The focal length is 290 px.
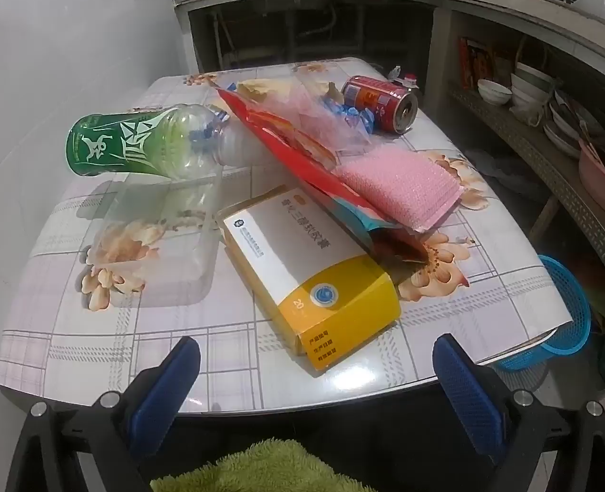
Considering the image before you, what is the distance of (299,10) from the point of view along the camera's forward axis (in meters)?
1.067

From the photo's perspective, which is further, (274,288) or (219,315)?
(219,315)

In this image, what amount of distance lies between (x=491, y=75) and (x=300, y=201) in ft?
3.624

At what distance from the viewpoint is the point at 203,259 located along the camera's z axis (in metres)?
0.238

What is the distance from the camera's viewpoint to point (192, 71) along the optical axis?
3.327ft

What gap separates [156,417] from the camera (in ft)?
0.228

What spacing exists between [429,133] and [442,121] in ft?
2.837

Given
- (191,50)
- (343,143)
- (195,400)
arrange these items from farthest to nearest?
(191,50), (343,143), (195,400)

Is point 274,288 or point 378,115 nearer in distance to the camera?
point 274,288

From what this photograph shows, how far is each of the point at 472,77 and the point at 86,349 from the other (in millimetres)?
1227

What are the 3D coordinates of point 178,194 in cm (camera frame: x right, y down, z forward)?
(-13.7, -5.8, 29.9)

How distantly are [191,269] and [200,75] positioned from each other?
648 mm

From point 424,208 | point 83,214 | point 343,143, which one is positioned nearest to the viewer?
point 424,208

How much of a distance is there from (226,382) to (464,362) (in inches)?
5.66

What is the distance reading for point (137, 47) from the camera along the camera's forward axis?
54.9 centimetres

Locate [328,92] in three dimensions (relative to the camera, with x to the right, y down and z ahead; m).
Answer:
(0.030, -0.186, 0.318)

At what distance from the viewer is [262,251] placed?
198 millimetres

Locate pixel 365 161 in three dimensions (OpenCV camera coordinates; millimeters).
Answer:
(59, -81, 266)

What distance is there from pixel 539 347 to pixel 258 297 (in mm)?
543

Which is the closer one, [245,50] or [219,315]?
[219,315]

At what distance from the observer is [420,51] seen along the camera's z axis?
1.229m

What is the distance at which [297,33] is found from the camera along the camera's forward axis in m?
1.164

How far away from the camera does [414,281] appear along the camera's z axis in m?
0.211
